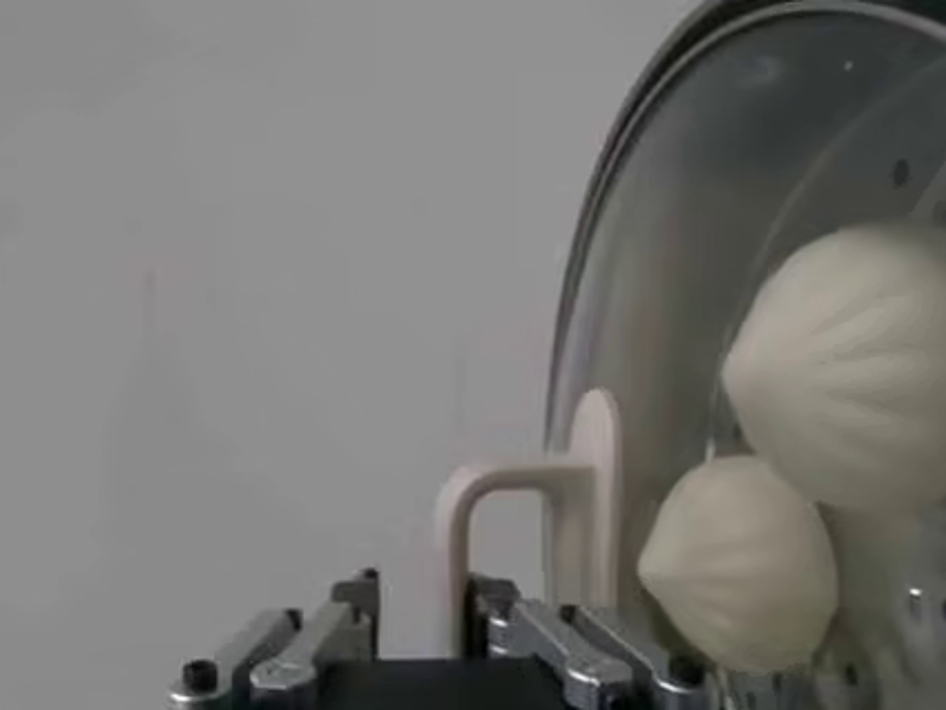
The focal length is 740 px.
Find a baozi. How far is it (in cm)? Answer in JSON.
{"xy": [873, 369], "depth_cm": 17.3}
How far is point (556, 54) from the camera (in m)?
0.525
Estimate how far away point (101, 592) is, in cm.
51.0
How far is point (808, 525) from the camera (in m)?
0.233
